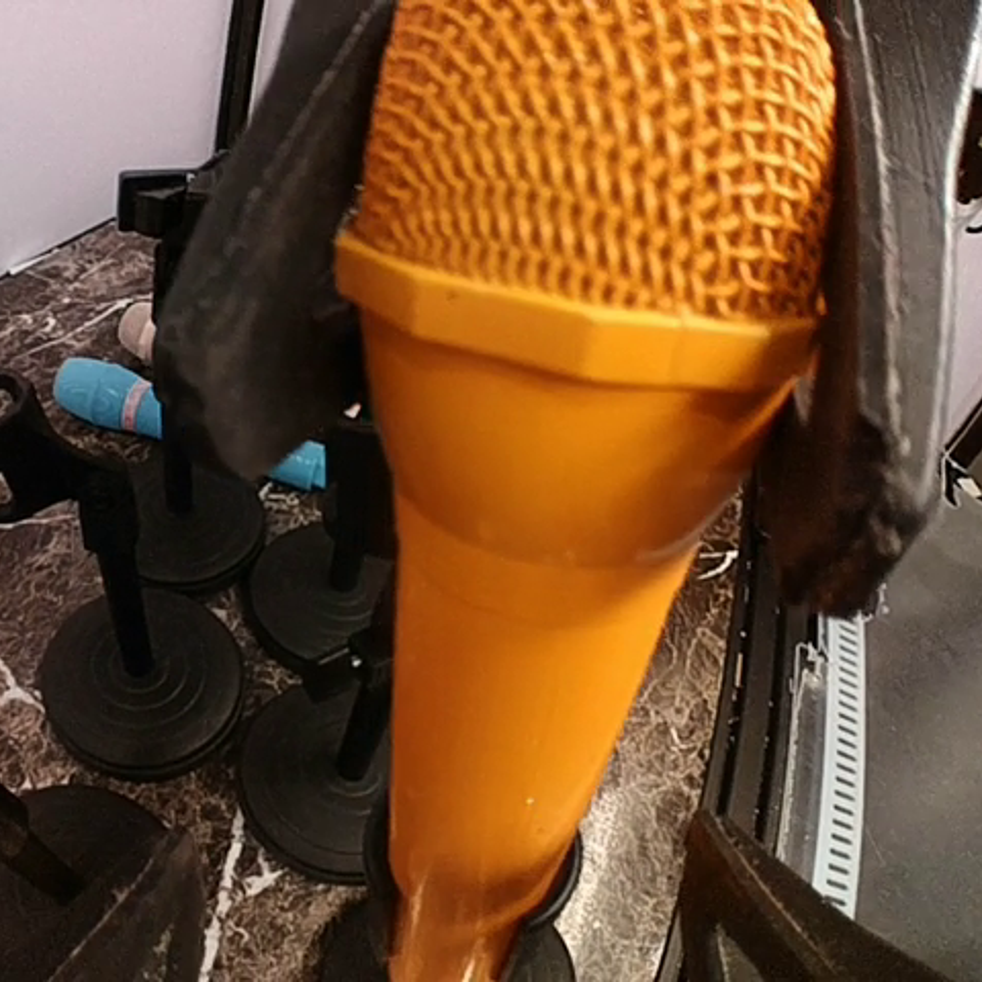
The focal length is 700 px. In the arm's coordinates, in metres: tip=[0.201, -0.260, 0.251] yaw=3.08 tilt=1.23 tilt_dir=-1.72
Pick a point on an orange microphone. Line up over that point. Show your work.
Orange microphone: pixel (577, 260)
Where the gripper would land: (423, 887)
Error right in the picture: about -0.010 m, ignoring height (the point only appears right of the landing spot because of the viewpoint)
Error up in the picture: about 0.016 m
Picture right, in the arm's axes = (cos(yaw), sin(yaw)) = (cos(3.08), sin(3.08)) = (-0.998, 0.062)
Picture up, in the arm's axes = (-sin(yaw), cos(yaw)) = (-0.062, -0.998)
Move = error right * picture right + error up * picture up = -0.010 * (-0.998, 0.062) + 0.016 * (-0.062, -0.998) = (0.009, -0.017) m
Goal = tip + move = (0.201, -0.260) + (0.009, -0.017) = (0.210, -0.277) m
Length of the move = sqrt(0.009^2 + (-0.017)^2) = 0.019 m
Lined up already (within 0.02 m)? 0.019 < 0.02, so yes
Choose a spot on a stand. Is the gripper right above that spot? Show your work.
Stand: pixel (142, 674)
Where the gripper would land: (423, 887)
Error right in the picture: about -0.101 m
Error up in the picture: about 0.143 m
Picture right, in the arm's axes = (cos(yaw), sin(yaw)) = (cos(3.08), sin(3.08)) = (-0.998, 0.062)
Picture up, in the arm's axes = (-sin(yaw), cos(yaw)) = (-0.062, -0.998)
Move = error right * picture right + error up * picture up = -0.101 * (-0.998, 0.062) + 0.143 * (-0.062, -0.998) = (0.092, -0.149) m
Goal = tip + move = (0.201, -0.260) + (0.092, -0.149) = (0.293, -0.409) m
Length of the move = sqrt(0.092^2 + (-0.149)^2) = 0.175 m
Lined up (within 0.02 m)? 0.175 >= 0.02, so no
